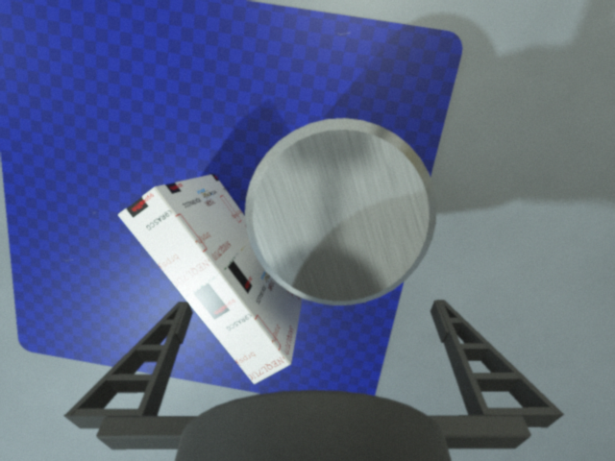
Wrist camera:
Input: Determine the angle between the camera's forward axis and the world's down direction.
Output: 15 deg
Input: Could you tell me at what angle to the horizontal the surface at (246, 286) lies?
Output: 90 deg
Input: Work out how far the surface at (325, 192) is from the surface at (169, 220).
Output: 8.2 cm
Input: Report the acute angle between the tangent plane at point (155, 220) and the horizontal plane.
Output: 0 deg
